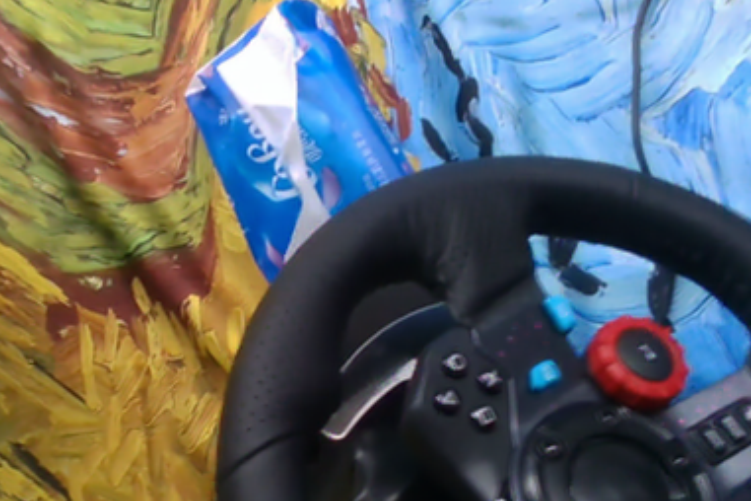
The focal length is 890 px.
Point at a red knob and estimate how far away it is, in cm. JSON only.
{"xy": [639, 369], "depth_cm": 30.3}
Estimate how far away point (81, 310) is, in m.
0.57
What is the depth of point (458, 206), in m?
0.31
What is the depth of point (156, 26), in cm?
54.6
